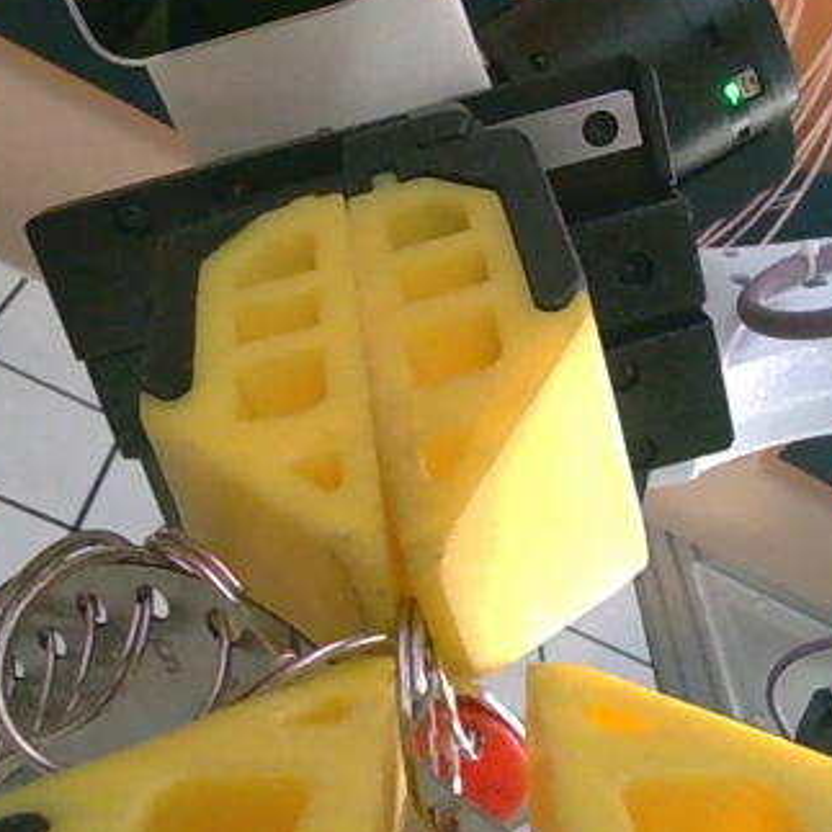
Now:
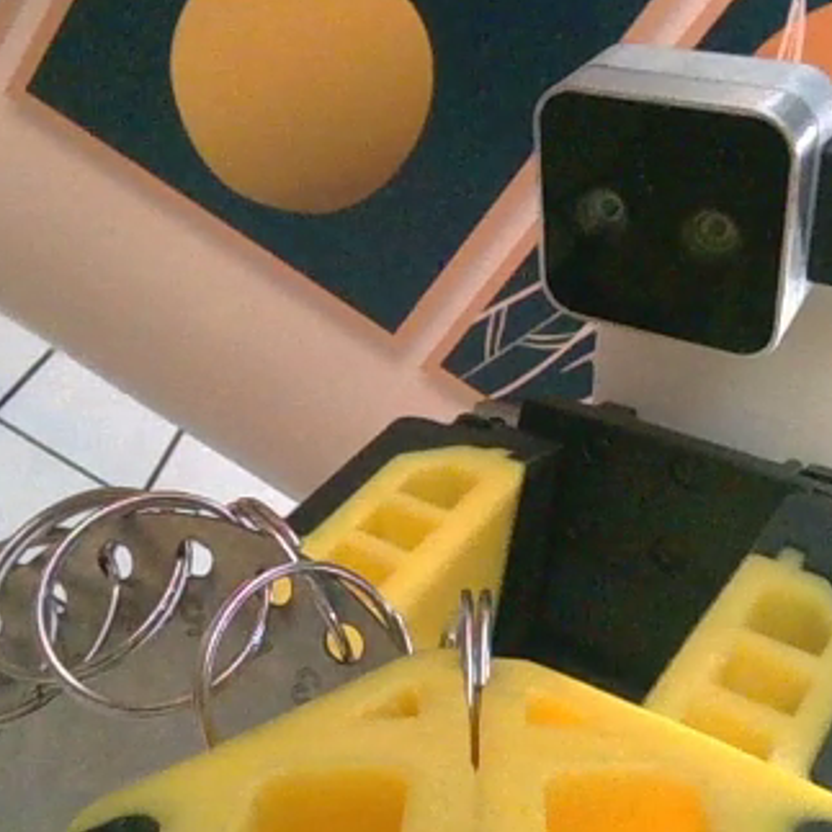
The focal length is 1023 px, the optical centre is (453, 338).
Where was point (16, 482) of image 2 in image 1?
[2, 412]
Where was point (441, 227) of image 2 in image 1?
hidden
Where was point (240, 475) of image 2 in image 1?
hidden
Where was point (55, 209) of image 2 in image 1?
[11, 136]
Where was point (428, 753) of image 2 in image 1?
on the gripper
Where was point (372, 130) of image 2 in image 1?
hidden
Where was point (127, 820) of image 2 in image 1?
on the gripper
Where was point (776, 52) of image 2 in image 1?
out of view
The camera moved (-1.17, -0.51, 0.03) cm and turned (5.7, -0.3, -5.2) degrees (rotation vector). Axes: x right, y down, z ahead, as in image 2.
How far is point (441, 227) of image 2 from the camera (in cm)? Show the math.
In image 1: hidden, so can't triangulate
Depth ~ 72.8 cm
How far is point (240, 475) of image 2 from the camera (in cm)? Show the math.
In image 1: hidden, so can't triangulate
Depth ~ 70.2 cm
